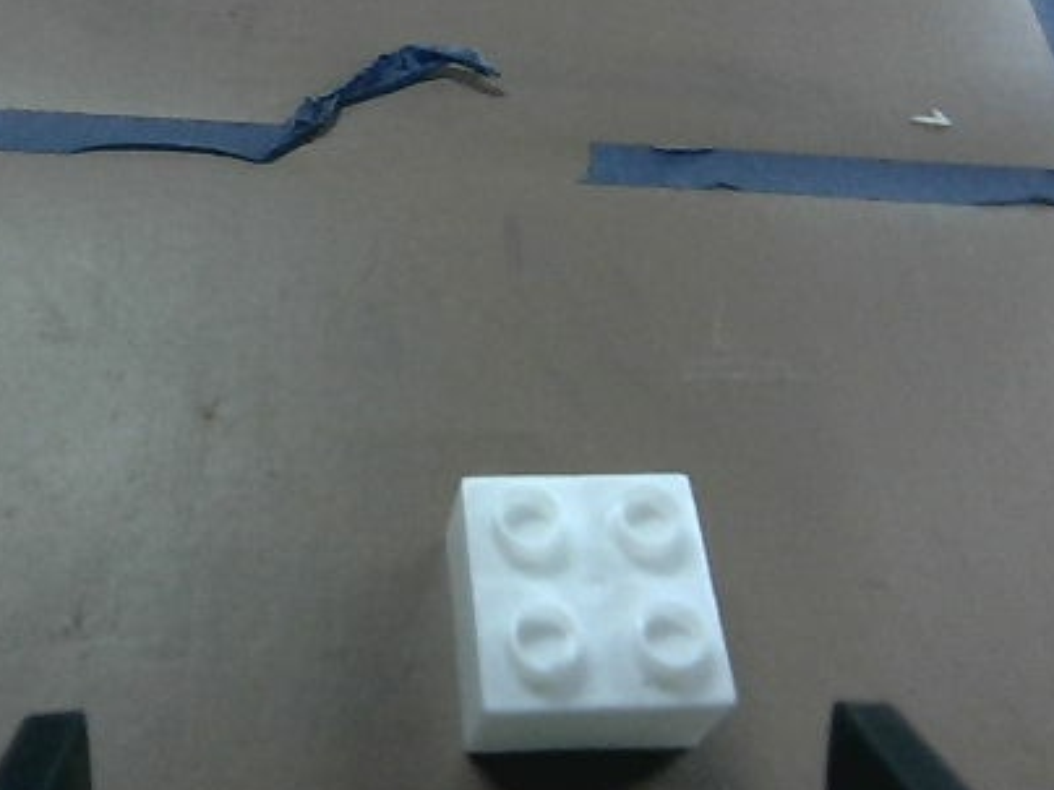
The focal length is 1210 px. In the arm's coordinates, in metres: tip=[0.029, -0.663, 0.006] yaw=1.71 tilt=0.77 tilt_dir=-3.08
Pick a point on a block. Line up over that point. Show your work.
Block: pixel (593, 611)
Going straight down, the gripper lands at: (452, 738)
Offset right in the picture ≈ 0.017 m
Offset up in the picture ≈ 0.010 m
Picture right, in the arm's axes = (cos(yaw), sin(yaw)) = (cos(1.71), sin(1.71)) = (-0.139, 0.990)
Picture up, in the arm's axes = (-sin(yaw), cos(yaw)) = (-0.990, -0.139)
Move = offset right · picture right + offset up · picture up = 0.017 · (-0.139, 0.990) + 0.010 · (-0.990, -0.139) = (-0.012, 0.015) m
New position = tip + move = (0.029, -0.663) + (-0.012, 0.015) = (0.017, -0.648) m
Length of the move = √((-0.012)² + 0.015²) = 0.019 m
Lined up to begin with (within 0.02 m)? 0.019 < 0.02, so yes
